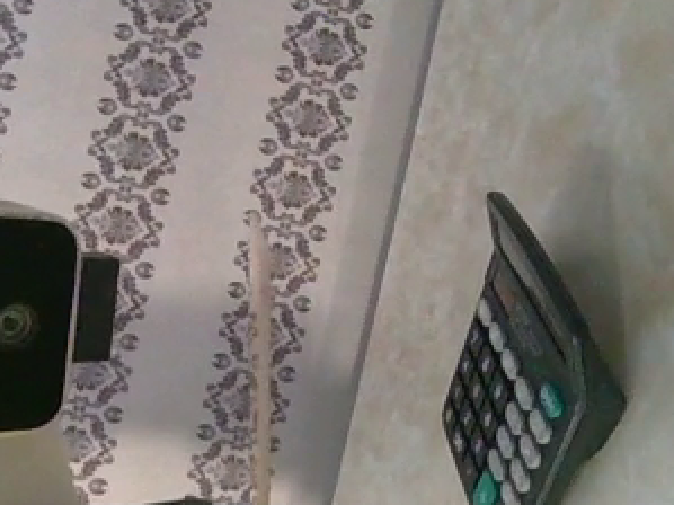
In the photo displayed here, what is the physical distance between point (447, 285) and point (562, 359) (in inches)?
7.99

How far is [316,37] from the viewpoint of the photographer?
0.74 m

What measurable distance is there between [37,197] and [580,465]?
0.47 meters

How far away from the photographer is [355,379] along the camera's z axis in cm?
74.7

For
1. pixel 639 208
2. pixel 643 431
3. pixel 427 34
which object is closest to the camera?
pixel 643 431

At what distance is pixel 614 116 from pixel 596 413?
147 mm

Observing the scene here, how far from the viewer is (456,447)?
0.47 metres

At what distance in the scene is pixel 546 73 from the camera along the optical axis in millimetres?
504

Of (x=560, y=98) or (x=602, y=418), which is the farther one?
(x=560, y=98)

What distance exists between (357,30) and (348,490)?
0.37 meters

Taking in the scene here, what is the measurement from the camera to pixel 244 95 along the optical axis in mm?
723

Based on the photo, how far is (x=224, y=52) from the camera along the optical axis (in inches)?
28.28

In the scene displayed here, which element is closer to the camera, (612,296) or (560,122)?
(612,296)

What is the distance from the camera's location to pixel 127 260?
69.5 cm

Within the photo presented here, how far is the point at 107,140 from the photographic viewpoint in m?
0.69

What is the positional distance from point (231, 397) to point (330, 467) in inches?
4.12

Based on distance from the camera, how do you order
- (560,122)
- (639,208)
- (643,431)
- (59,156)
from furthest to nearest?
(59,156) > (560,122) > (639,208) > (643,431)

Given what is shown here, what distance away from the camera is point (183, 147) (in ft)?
2.33

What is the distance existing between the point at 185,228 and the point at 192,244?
1.4 cm

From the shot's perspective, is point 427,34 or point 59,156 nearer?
point 59,156

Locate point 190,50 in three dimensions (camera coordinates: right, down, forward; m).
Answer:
(-0.117, -0.160, 0.711)

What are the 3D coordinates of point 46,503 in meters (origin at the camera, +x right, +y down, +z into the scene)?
(-0.059, 0.051, 0.173)

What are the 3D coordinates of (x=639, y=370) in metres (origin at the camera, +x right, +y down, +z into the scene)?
(0.119, 0.047, 0.362)
